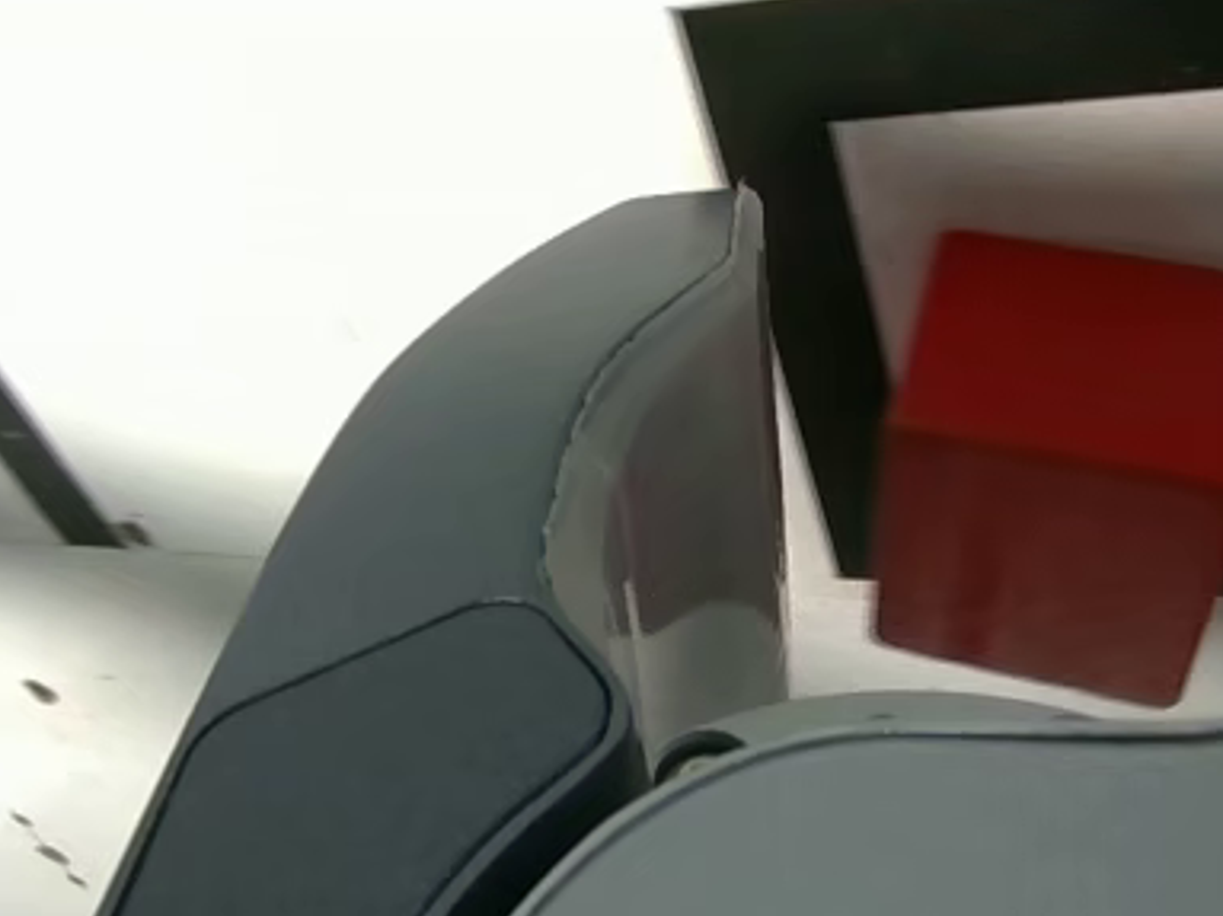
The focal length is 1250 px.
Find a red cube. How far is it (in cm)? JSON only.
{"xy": [1064, 477], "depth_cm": 13.6}
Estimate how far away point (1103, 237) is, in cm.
16.3
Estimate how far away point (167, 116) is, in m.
0.197
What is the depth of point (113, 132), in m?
0.203
